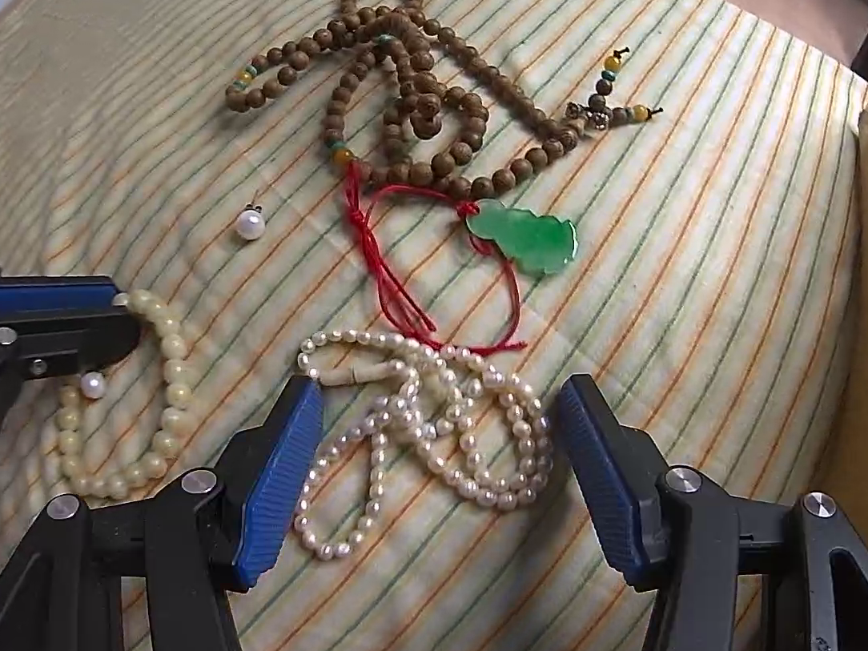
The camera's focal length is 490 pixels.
From where the picture was taken, the green jade pendant is about 133 mm away.
Measured along its longest side, the green jade pendant is about 31 mm.
The z-distance from the camera to the striped cloth is 163 mm.
A string stretched from the striped cloth at <79, 145> to the green jade pendant at <537, 243> would measure 186 mm.
